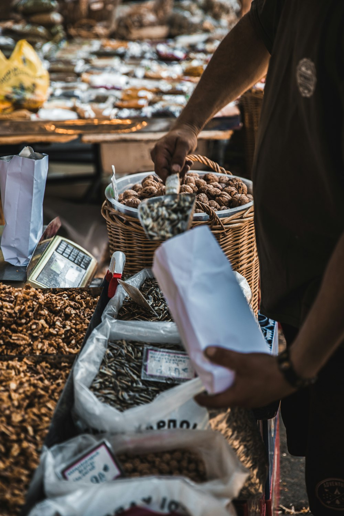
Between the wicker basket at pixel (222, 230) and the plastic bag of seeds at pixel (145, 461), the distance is 0.60 meters.
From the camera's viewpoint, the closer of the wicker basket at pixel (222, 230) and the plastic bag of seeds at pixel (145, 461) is the plastic bag of seeds.
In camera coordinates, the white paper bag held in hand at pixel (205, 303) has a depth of 1.17 meters.
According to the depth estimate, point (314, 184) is 1.24 meters from the camera.
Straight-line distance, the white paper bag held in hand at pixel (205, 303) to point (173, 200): 0.24 meters.
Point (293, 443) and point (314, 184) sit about 0.67 meters from each other.
